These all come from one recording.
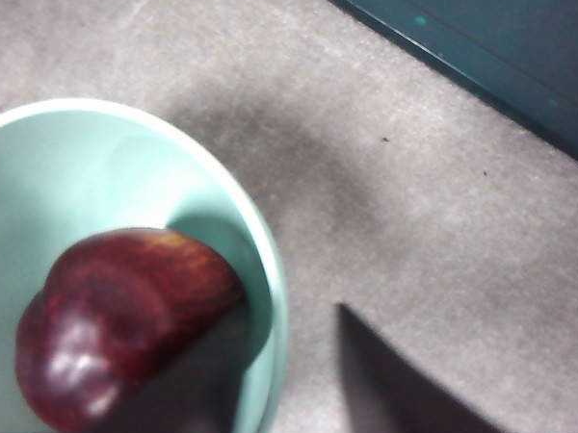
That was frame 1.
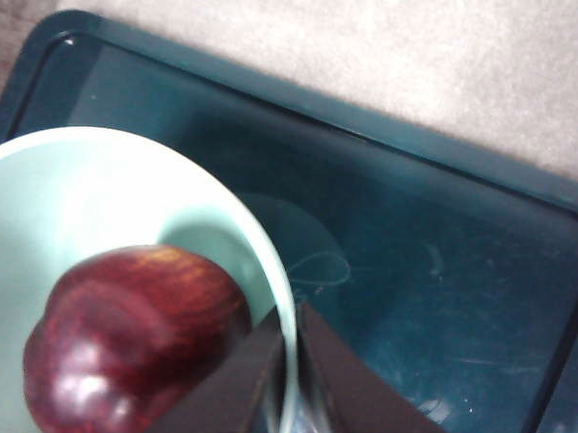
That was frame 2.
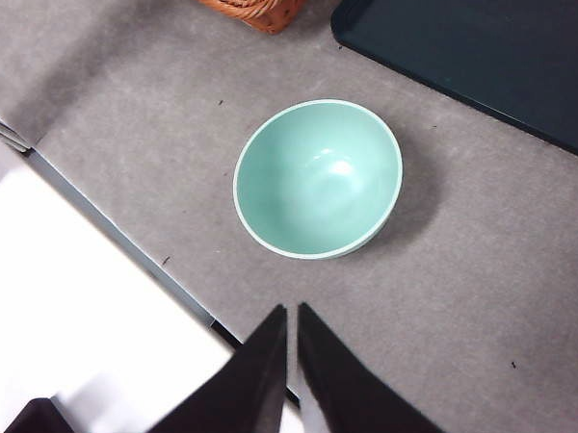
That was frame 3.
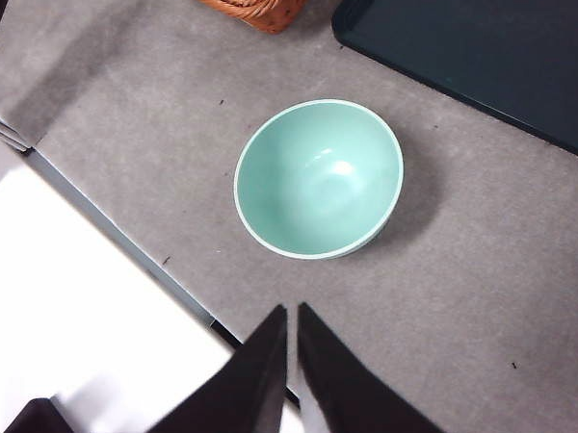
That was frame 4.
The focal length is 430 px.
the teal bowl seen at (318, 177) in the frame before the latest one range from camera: 35.8 centimeters.
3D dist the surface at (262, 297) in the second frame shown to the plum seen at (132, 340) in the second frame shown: 4.5 centimeters.
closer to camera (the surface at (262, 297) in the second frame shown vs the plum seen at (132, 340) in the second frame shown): The plum seen at (132, 340) in the second frame shown.
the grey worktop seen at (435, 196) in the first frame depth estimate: 14.7 centimeters.
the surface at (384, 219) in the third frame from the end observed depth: 16.5 centimeters.
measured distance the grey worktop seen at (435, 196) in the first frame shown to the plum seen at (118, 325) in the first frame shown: 10.5 centimeters.
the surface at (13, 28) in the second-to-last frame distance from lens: 55.4 centimeters.
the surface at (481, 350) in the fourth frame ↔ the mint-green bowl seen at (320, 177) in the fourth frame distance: 17.2 centimeters.
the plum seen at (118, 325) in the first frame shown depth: 10.7 centimeters.
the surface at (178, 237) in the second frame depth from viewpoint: 15.8 centimeters.
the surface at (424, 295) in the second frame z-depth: 15.9 centimeters.
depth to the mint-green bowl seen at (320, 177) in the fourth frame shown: 35.8 centimeters.
